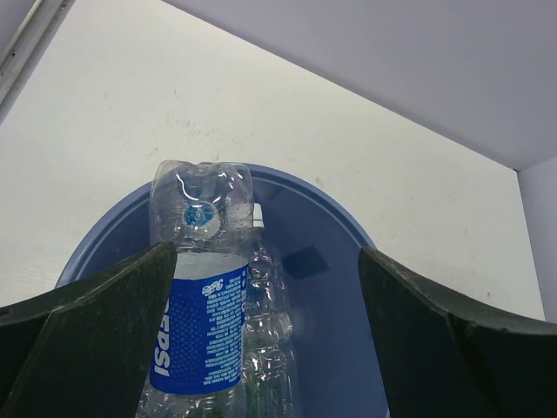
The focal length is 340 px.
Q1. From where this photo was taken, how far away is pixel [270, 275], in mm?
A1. ~285 millimetres

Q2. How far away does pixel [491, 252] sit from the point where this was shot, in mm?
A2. ~768 millimetres

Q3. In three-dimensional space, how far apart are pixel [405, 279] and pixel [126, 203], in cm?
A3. ~17.1 centimetres

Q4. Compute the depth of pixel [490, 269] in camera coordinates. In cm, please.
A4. ~74.7 centimetres

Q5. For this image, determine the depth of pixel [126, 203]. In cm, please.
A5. ~20.9 centimetres

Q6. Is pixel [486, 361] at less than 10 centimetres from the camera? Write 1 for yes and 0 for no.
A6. 1

